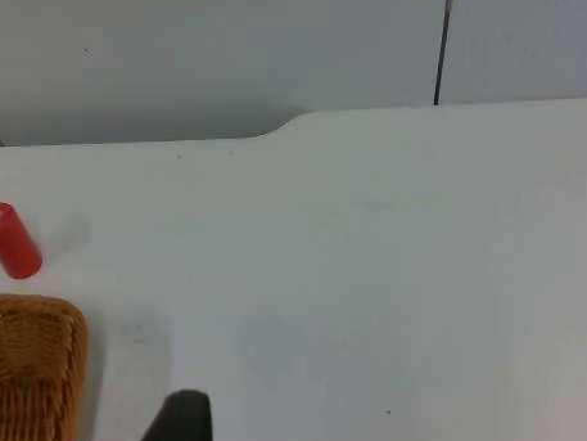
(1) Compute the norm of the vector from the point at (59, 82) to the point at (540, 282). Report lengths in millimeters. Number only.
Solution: 429
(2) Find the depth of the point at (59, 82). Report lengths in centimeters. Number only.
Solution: 68.2
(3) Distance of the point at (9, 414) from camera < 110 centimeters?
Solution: yes
